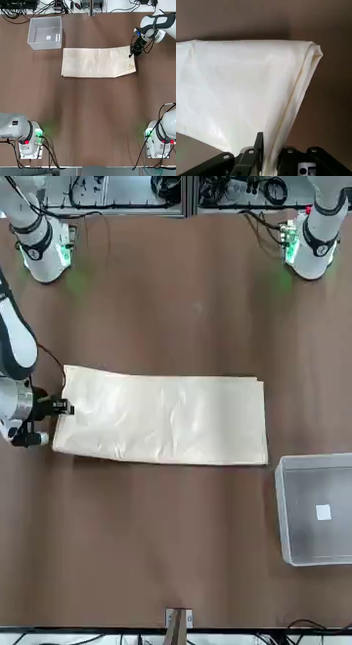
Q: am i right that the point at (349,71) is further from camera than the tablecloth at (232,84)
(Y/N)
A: N
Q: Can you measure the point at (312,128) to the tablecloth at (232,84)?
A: It's about 14.4 centimeters.
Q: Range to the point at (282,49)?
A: Approximately 15.1 centimeters.
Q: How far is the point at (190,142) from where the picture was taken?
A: 41.9 centimeters.
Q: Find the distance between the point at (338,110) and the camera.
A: 18.4 centimeters or so.
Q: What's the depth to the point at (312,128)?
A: That's 21.1 centimeters.
